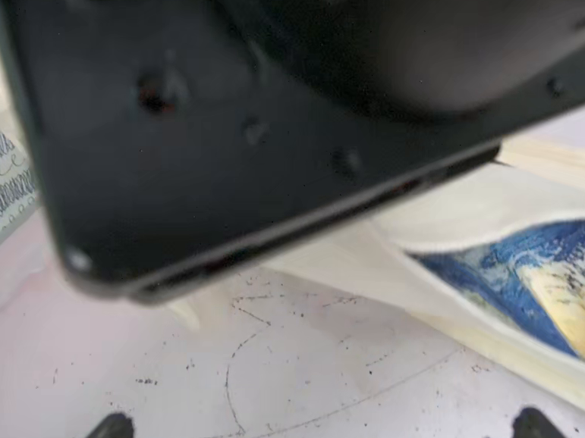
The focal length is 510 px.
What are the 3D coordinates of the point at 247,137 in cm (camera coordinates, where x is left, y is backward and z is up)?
(0.5, -5.9, 0.9)

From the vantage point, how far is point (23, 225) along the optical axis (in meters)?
0.556

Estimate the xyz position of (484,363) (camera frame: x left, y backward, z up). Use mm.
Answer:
(-125, -338, -85)

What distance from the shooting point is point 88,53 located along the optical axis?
5.5 centimetres

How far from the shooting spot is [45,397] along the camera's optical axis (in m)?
0.431

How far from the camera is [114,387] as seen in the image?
1.369 ft

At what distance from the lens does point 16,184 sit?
578 millimetres

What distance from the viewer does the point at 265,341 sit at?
0.397 metres

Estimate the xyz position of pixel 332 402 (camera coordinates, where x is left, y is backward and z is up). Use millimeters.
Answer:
(-28, -357, -112)

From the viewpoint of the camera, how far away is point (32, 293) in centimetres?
49.9

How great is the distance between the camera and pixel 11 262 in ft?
1.744

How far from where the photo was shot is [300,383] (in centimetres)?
37.1
